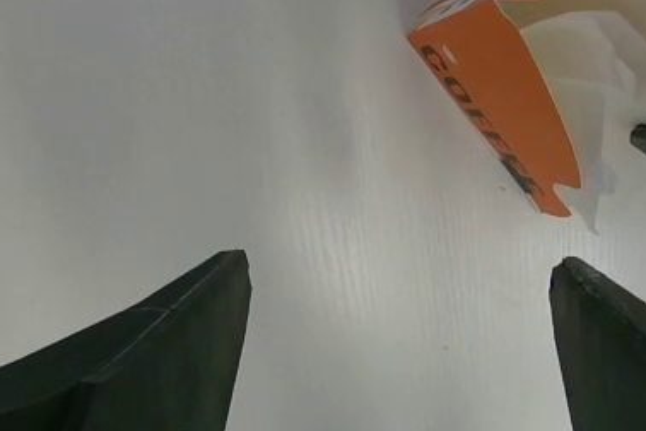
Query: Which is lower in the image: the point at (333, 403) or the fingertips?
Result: the point at (333, 403)
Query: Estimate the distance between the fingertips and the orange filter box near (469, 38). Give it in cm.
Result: 14
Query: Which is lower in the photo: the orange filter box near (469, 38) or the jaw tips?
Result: the jaw tips
